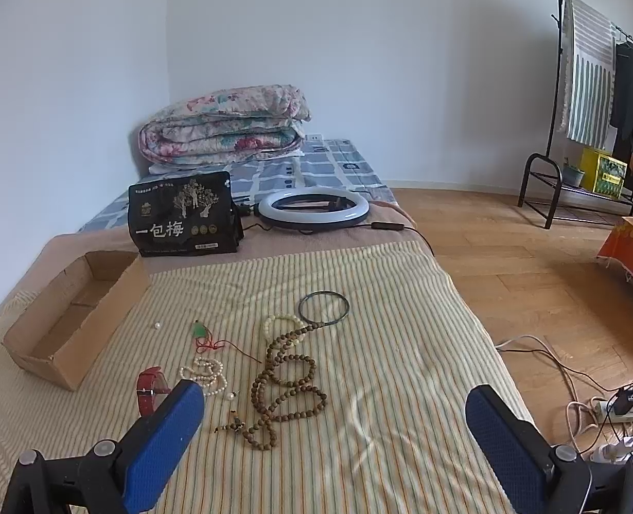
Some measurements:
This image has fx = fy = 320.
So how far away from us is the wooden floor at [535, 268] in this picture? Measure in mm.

1108

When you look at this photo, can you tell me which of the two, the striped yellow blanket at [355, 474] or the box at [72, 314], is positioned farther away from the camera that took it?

box

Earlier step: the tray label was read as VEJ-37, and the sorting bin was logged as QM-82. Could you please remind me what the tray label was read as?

The tray label was read as VEJ-37.

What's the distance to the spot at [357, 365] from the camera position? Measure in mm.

351

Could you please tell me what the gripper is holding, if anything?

The gripper isn't holding anything.

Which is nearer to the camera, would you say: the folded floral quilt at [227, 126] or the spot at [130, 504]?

spot at [130, 504]

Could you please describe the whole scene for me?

This is a bedroom with pale walls, where a bed is covered partly by a striped cloth with bead strands, a red band and an open cardboard box on it. Behind them are a black bag, a white ring-shaped object and a folded floral quilt. On the right are a dark metal rack with hanging cloth and some cables on the floor.

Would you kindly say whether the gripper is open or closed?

It is open.

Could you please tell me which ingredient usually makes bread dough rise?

Yeast.

